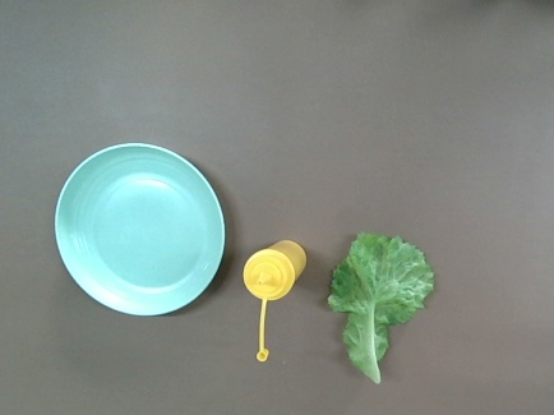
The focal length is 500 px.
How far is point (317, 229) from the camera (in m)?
0.593
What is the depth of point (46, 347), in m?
0.623
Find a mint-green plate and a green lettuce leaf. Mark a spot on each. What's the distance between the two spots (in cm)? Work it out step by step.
Mint-green plate: pixel (139, 217), depth ≈ 59.1 cm
Green lettuce leaf: pixel (384, 280), depth ≈ 58.2 cm
Difference in the image plane ≈ 30.3 cm
Depth difference = 59.1 - 58.2 = 0.9 cm
Total distance = √(difference in the image plane² + depth difference²) = √(30.3² + 0.9²) = 30.3 cm
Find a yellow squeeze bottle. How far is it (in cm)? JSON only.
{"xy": [273, 268], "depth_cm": 44.8}
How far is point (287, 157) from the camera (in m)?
0.580
